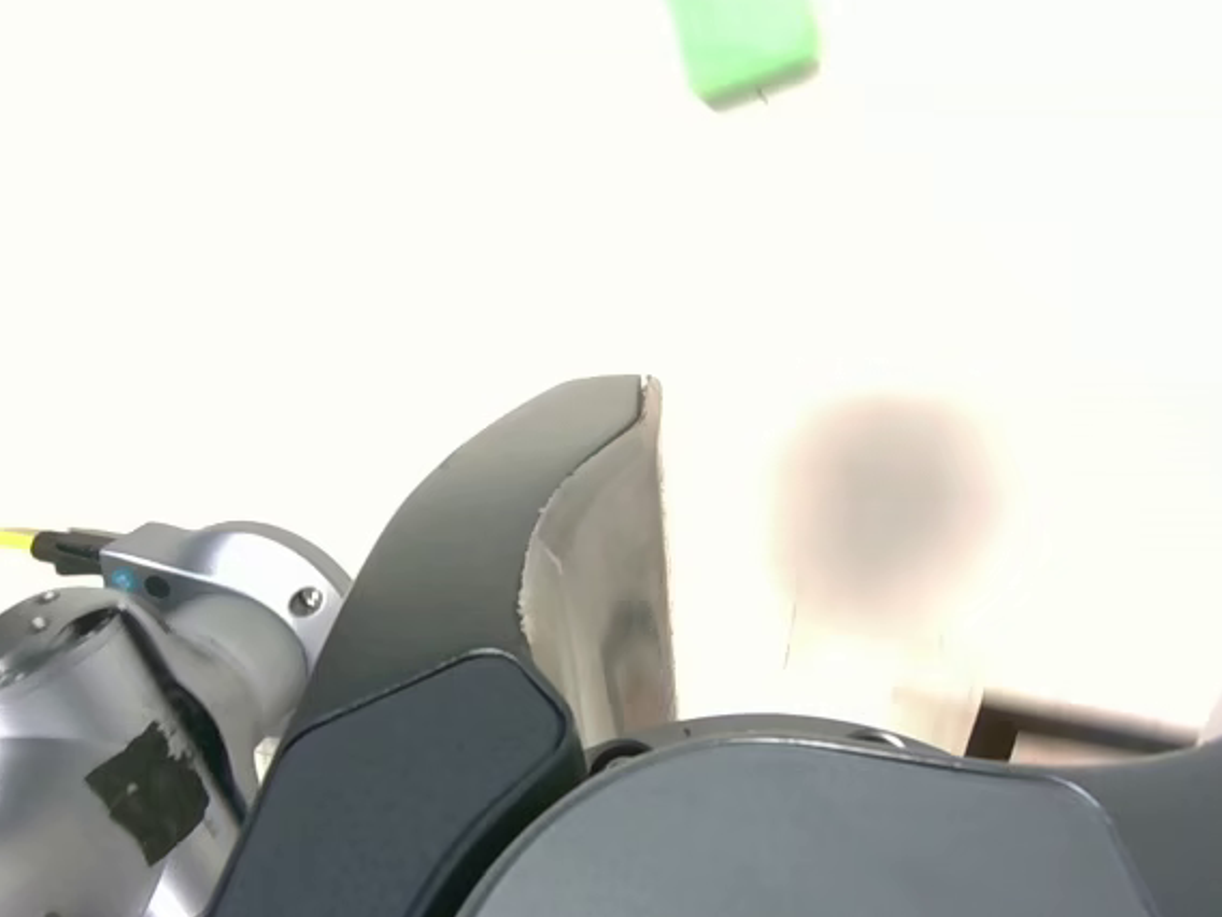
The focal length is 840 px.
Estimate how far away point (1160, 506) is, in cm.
29.9
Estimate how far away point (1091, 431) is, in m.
0.29
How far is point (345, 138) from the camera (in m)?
0.30
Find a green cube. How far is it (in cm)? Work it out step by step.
Position in the image: (739, 26)
Edge pixels: (677, 33), (811, 3)
Size in the image = √((811 − 677)² + (33 − 3)²) = 137 px
Real size ≈ 4.1 cm
Depth = focal length × real size / size in the image = 840 × 4.1 / 137 = 25.1 cm
